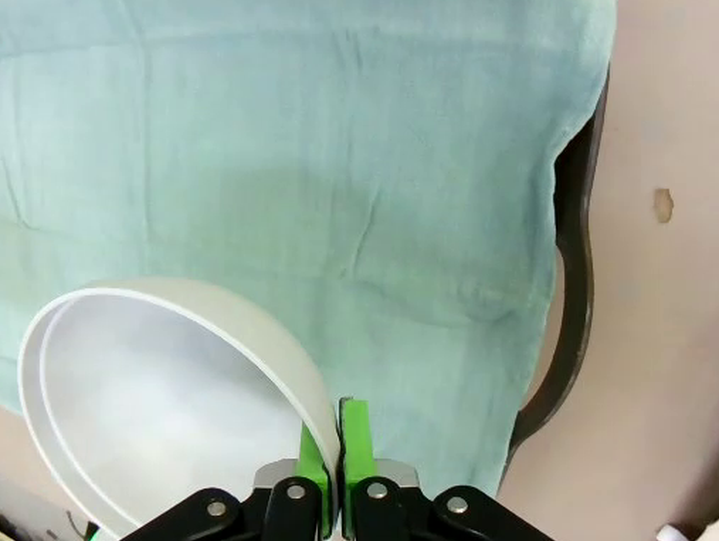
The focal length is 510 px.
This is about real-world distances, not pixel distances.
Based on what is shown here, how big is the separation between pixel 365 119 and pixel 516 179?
0.217 ft

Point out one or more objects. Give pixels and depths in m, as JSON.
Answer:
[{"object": "green mat", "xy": [295, 166], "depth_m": 0.223}, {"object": "white bowl", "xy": [159, 399], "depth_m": 0.170}]

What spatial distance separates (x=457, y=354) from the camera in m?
0.240

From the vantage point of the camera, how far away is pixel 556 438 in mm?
255

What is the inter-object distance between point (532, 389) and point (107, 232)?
0.782ft

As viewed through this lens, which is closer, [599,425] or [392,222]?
[392,222]

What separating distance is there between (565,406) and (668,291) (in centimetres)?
7.9

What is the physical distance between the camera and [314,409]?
0.402 ft

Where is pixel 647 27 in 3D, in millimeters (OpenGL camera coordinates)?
(120, 100, -174)

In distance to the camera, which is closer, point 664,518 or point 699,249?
point 699,249

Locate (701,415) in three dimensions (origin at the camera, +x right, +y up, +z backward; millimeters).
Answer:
(187, -76, -230)

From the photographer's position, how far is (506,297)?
0.220 metres

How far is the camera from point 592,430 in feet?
0.816

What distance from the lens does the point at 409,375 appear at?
0.253m

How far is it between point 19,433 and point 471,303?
416 millimetres

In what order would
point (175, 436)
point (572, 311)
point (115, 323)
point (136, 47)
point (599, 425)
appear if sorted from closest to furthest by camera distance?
1. point (115, 323)
2. point (175, 436)
3. point (572, 311)
4. point (136, 47)
5. point (599, 425)

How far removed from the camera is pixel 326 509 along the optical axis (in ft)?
0.368

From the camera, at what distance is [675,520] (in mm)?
259
